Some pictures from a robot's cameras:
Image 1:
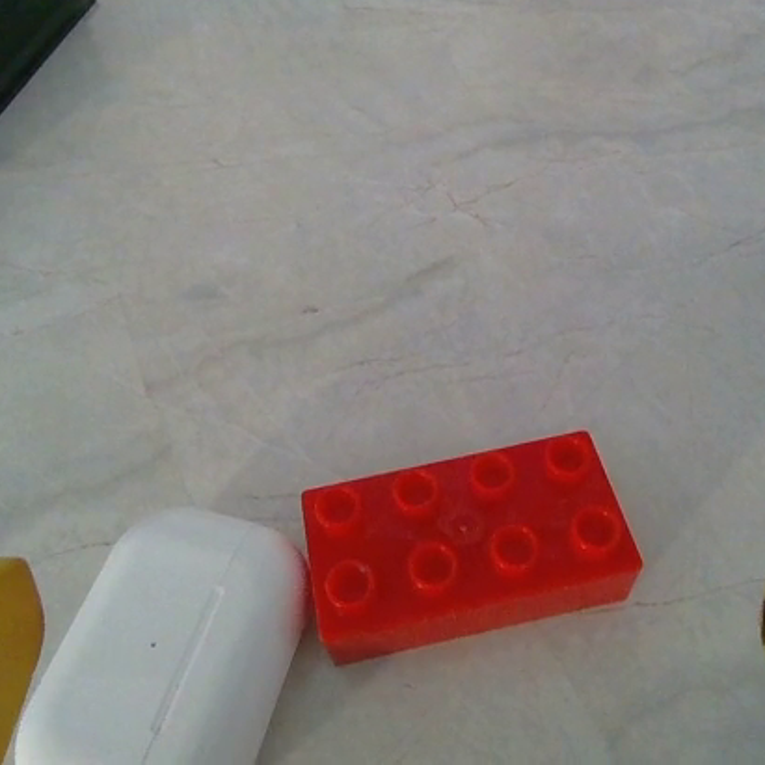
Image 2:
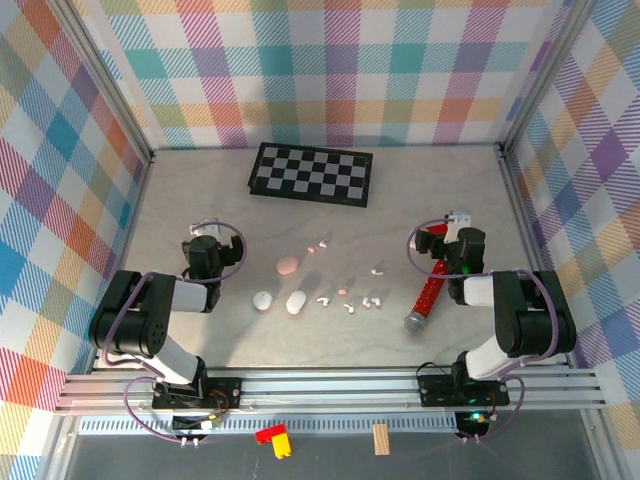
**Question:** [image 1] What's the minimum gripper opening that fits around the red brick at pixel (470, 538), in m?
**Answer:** 0.034

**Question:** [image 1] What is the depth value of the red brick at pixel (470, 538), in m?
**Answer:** 0.145

